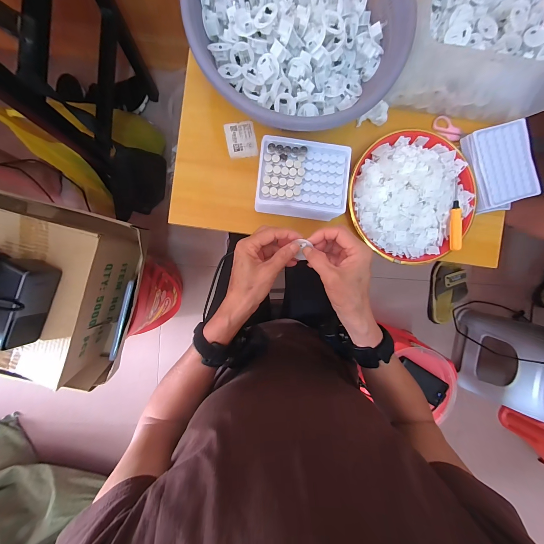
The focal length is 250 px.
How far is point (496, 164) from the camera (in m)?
0.412
